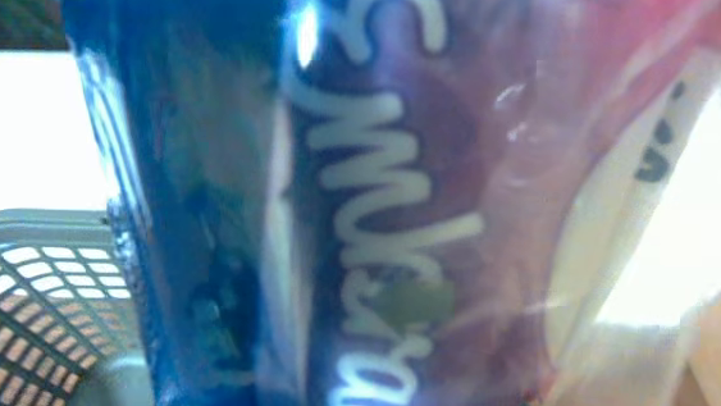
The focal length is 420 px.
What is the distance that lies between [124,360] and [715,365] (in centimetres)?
76.0

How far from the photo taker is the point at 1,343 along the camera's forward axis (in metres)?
0.42

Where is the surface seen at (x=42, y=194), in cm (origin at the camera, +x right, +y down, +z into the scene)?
(-36.1, -1.0, 47.6)

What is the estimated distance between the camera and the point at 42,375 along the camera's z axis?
47.4cm

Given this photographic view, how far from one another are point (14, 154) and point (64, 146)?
0.06m

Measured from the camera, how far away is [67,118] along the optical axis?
16.05 inches

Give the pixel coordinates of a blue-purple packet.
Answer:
(373, 209)

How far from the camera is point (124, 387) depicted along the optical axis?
528 millimetres

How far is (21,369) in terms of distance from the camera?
1.469 feet

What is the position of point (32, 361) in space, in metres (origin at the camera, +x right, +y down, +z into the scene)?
(-0.360, 0.174, 0.458)

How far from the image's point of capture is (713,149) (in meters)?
0.38

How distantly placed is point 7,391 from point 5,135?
0.27m

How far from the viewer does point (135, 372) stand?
1.772 ft

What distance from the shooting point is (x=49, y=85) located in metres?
0.39

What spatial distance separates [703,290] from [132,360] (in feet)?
2.45
